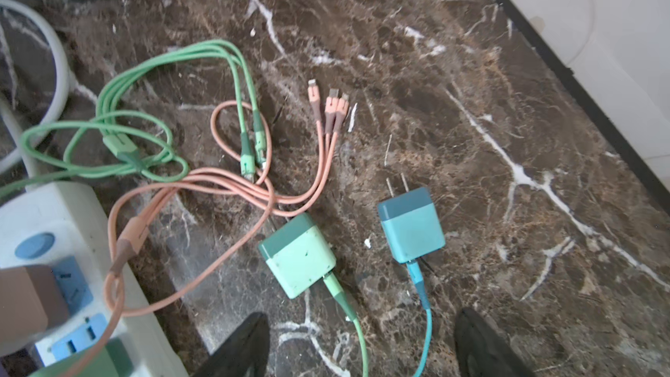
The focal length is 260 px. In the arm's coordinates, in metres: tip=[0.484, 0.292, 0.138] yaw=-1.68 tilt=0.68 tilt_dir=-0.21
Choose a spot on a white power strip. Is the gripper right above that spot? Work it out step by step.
White power strip: pixel (56, 216)
Going straight down, the gripper lands at: (348, 273)
Offset right in the image: about -0.198 m
Offset up in the image: about 0.042 m
Image right, in the arm's axes = (cos(yaw), sin(yaw)) = (cos(-1.68), sin(-1.68)) = (-0.109, -0.994)
Image up, in the arm's axes = (-sin(yaw), cos(yaw)) = (0.994, -0.109)
Move = offset right * image right + offset up * image up = -0.198 * (-0.109, -0.994) + 0.042 * (0.994, -0.109) = (0.063, 0.192) m
Goal = tip + move = (0.484, 0.292) + (0.063, 0.192) = (0.547, 0.484) m
Distance to move = sqrt(0.063^2 + 0.192^2) = 0.202 m
Lined up (within 0.02 m)? 0.202 >= 0.02, so no
